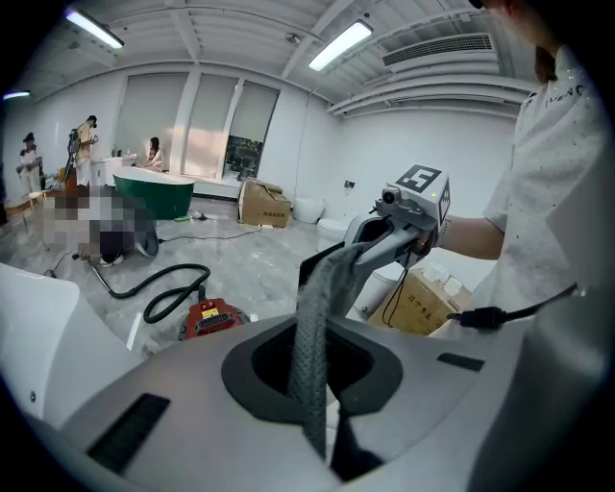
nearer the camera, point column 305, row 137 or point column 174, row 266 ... Point column 174, row 266.
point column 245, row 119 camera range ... 2.28 m.
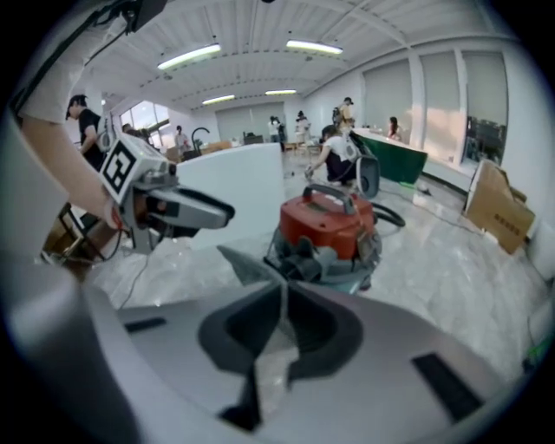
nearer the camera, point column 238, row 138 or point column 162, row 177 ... Point column 162, row 177.
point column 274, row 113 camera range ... 4.92 m.
